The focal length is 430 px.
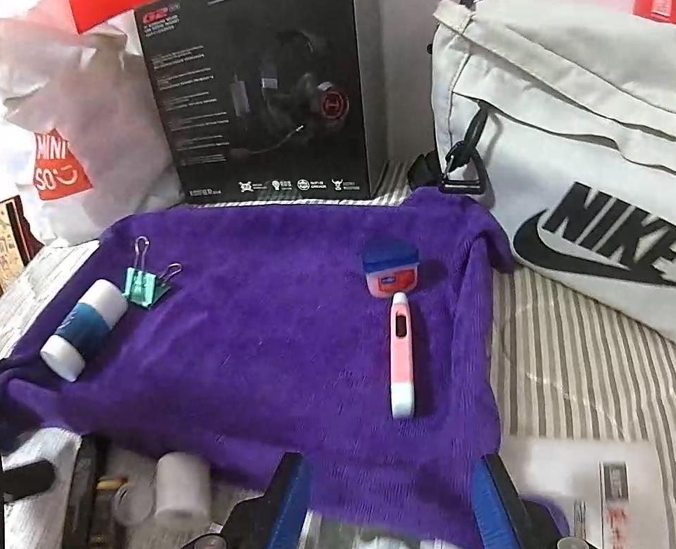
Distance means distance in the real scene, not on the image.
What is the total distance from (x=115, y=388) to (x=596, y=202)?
331mm

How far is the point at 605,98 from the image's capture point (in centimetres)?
22.3

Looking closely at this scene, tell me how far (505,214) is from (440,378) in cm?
12.4

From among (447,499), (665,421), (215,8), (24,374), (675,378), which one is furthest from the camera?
(215,8)

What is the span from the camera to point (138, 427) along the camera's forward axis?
19.6 cm

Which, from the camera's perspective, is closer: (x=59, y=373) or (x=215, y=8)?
(x=59, y=373)

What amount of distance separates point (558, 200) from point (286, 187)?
0.876 feet

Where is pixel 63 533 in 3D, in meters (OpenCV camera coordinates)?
(-0.164, 0.134, 0.175)

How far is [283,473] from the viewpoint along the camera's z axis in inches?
3.80

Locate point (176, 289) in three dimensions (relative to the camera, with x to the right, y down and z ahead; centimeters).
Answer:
(-13.3, 0.8, 33.6)

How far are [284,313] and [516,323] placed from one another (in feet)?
0.51

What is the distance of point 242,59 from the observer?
34.5 cm

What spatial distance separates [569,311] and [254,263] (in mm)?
240

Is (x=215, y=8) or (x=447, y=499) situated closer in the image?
(x=447, y=499)

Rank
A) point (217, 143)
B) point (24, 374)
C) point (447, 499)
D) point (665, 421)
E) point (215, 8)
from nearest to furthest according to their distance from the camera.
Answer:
1. point (447, 499)
2. point (665, 421)
3. point (24, 374)
4. point (215, 8)
5. point (217, 143)

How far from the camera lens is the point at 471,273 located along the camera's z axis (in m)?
0.26

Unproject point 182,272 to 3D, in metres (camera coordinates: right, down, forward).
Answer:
(-0.134, -0.005, 0.354)

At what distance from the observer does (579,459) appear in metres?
0.17

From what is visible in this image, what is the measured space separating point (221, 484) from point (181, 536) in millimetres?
37

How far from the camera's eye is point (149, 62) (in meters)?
0.36

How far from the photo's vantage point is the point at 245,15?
1.040ft

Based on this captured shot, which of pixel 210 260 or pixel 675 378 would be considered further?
pixel 210 260

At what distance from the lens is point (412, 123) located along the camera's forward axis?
445 mm
